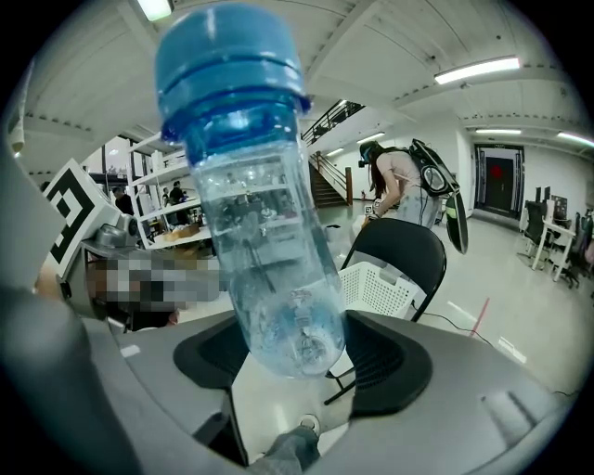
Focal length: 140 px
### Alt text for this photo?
Fisheye view of a clear bottle with a blue cap close to the camera, in a white workspace with a person leaning over behind it.

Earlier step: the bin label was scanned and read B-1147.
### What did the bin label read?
It read B-1147.

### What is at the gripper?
A clear plastic bottle with a blue cap is at the gripper.

### Which is nearer to us in this shot, pixel x=387, y=166 or the bottle at x=264, y=232? Return JSON.
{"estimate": "bottle at x=264, y=232"}

### Pixel x=387, y=136 or pixel x=200, y=158: which one is nearer the camera? Return JSON.
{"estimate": "pixel x=200, y=158"}

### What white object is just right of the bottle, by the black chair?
Basket

